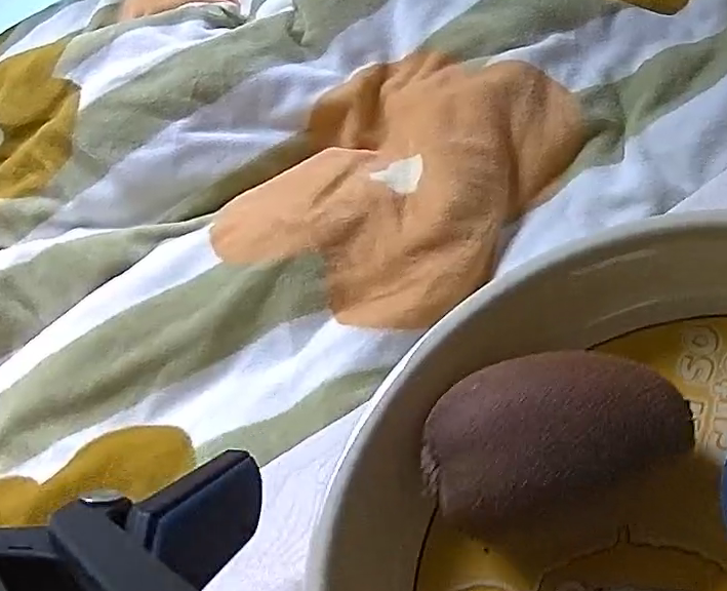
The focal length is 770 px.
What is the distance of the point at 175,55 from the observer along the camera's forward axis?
666mm

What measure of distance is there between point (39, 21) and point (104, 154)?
495 millimetres

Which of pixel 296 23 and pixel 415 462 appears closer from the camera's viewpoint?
pixel 415 462

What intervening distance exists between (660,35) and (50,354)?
544 millimetres

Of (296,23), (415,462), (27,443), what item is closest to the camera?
(415,462)

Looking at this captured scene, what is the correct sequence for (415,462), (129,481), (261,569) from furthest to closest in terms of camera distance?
(129,481) > (261,569) > (415,462)

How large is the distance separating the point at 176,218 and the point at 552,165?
12.04 inches

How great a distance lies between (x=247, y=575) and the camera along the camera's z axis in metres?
0.22

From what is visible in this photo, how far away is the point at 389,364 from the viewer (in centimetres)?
46.2

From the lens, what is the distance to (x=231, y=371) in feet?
1.64

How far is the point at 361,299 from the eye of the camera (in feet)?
1.65

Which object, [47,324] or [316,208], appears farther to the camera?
[47,324]

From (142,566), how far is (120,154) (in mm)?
612

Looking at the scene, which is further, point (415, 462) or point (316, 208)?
point (316, 208)

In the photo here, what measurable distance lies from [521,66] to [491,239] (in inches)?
6.11

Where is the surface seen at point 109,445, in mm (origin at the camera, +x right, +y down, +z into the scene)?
(-175, 100, 495)

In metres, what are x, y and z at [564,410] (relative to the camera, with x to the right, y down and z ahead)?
(0.046, 0.027, 0.172)

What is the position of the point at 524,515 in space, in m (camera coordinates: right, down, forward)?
(0.036, 0.050, 0.167)

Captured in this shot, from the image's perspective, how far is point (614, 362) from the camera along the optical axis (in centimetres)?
18.1

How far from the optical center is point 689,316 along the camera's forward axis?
0.21 metres

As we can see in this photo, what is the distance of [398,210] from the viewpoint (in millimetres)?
530

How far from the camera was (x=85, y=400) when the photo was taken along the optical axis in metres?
0.52

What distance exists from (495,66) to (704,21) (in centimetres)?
18.2
